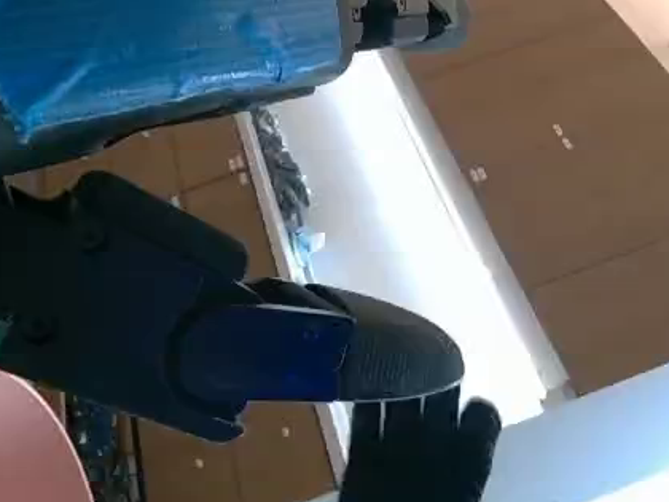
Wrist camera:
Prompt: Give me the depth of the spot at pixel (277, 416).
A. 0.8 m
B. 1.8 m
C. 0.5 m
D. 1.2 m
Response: B. 1.8 m

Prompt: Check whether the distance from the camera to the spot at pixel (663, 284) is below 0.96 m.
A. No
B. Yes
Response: A. No

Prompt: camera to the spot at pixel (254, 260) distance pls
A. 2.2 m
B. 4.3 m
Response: A. 2.2 m

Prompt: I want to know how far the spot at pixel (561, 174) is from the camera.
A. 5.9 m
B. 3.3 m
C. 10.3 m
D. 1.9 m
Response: D. 1.9 m

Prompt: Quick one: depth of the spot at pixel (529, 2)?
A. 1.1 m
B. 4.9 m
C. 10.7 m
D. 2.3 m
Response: D. 2.3 m

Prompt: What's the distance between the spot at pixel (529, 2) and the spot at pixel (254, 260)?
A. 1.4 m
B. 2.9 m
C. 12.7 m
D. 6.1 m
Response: A. 1.4 m

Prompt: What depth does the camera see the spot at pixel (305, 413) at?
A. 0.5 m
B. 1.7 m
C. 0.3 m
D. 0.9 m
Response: B. 1.7 m

